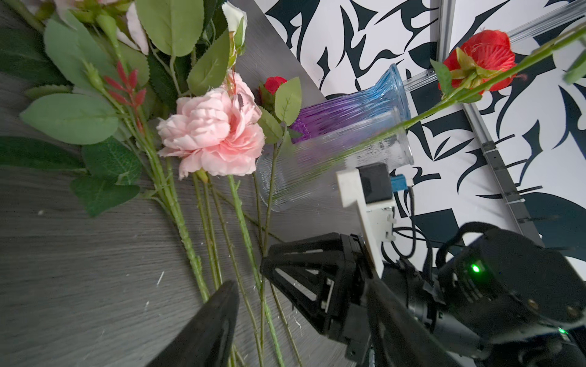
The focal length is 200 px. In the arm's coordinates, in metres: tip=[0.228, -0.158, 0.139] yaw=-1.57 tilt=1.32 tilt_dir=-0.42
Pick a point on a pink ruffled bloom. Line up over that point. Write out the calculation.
Pink ruffled bloom: at (212, 134)
Spot straight below the gripper: (147, 310)
Error right in the picture ≈ -0.038 m (as if seen from straight overhead; perspective puts the point's pixel right of the landing spot)
Error up in the picture ≈ 0.087 m
Picture right, in the arm's axes = (cos(yaw), sin(yaw)) = (cos(-1.57), sin(-1.57)) = (0.001, -1.000)
Picture up, in the arm's axes = (-sin(yaw), cos(yaw)) = (1.000, 0.001)
Move = error right × picture right + error up × picture up = -0.038 × (0.001, -1.000) + 0.087 × (1.000, 0.001) = (0.087, 0.038) m
Target = tip + move = (0.228, -0.158) + (0.087, 0.038) = (0.315, -0.120) m
Length of the move = √(0.087² + 0.038²) = 0.095 m
Lined up before the move (within 0.02 m)? 0.095 ≥ 0.02, so no
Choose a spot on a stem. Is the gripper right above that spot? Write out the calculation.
Stem: at (226, 235)
Spot straight below the gripper: (147, 310)
Error right in the picture ≈ 0.054 m
Error up in the picture ≈ 0.068 m
Picture right, in the arm's axes = (cos(yaw), sin(yaw)) = (cos(-1.57), sin(-1.57)) = (0.001, -1.000)
Picture up, in the arm's axes = (-sin(yaw), cos(yaw)) = (1.000, 0.001)
Move = error right × picture right + error up × picture up = 0.054 × (0.001, -1.000) + 0.068 × (1.000, 0.001) = (0.068, -0.054) m
Target = tip + move = (0.228, -0.158) + (0.068, -0.054) = (0.296, -0.212) m
Length of the move = √(0.068² + (-0.054)²) = 0.087 m
Lined up (within 0.02 m)? 0.087 ≥ 0.02, so no
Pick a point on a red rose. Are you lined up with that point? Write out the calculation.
Red rose: at (487, 46)
Spot straight below the gripper: (147, 310)
Error right in the picture ≈ 0.153 m
Error up in the picture ≈ 0.274 m
Picture right, in the arm's axes = (cos(yaw), sin(yaw)) = (cos(-1.57), sin(-1.57)) = (0.001, -1.000)
Picture up, in the arm's axes = (-sin(yaw), cos(yaw)) = (1.000, 0.001)
Move = error right × picture right + error up × picture up = 0.153 × (0.001, -1.000) + 0.274 × (1.000, 0.001) = (0.274, -0.153) m
Target = tip + move = (0.228, -0.158) + (0.274, -0.153) = (0.502, -0.311) m
Length of the move = √(0.274² + (-0.153)²) = 0.314 m
Lined up (within 0.02 m)? 0.314 ≥ 0.02, so no
